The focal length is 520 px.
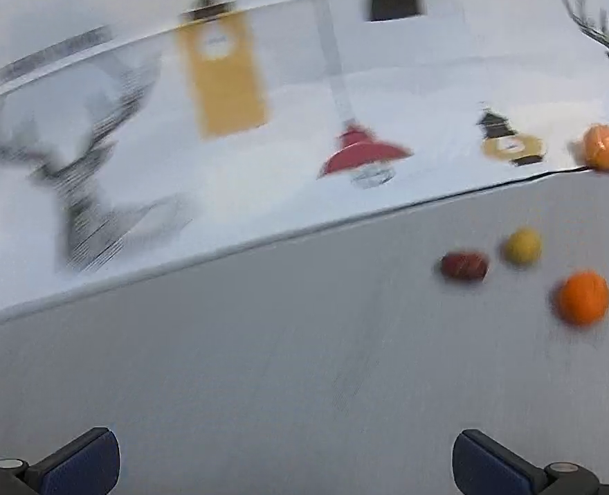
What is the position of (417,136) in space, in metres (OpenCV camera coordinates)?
(0.103, -0.103, 0.457)

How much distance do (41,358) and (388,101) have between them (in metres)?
0.37

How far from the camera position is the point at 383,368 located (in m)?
0.31

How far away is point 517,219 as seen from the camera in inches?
15.02

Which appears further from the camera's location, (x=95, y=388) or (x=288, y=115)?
(x=288, y=115)

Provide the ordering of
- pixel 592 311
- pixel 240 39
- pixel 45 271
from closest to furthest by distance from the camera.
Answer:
1. pixel 592 311
2. pixel 45 271
3. pixel 240 39

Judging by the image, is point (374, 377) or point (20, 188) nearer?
point (374, 377)

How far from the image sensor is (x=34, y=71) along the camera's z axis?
1.317ft

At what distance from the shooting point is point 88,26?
1.307 ft

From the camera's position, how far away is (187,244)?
1.320ft

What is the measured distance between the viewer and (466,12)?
17.83 inches

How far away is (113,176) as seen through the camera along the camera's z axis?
1.446ft

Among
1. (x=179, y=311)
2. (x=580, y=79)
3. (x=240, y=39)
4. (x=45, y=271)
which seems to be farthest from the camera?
(x=580, y=79)

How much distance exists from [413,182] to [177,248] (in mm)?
200

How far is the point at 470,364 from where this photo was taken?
0.30 metres

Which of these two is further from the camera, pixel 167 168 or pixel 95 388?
pixel 167 168

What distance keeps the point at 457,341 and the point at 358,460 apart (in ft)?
0.33

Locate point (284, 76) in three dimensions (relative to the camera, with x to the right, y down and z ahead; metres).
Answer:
(-0.018, -0.157, 0.452)

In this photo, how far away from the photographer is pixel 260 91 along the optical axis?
452mm

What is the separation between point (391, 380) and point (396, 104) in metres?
0.27

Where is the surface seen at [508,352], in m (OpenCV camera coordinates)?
(0.130, 0.064, 0.304)

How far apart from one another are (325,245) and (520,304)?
14.8 cm

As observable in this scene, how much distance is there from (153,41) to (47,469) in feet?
1.34
